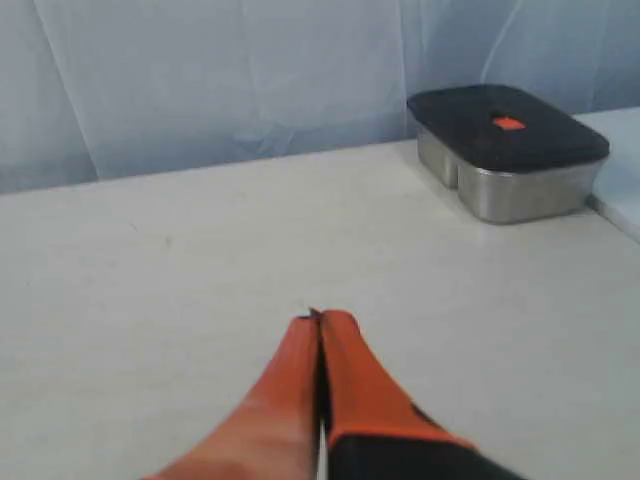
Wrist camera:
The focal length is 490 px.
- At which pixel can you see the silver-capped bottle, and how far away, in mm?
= Not visible
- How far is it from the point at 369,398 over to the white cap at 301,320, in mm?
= No white cap in view
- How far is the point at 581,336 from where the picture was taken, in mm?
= 389
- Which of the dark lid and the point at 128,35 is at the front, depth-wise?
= dark lid
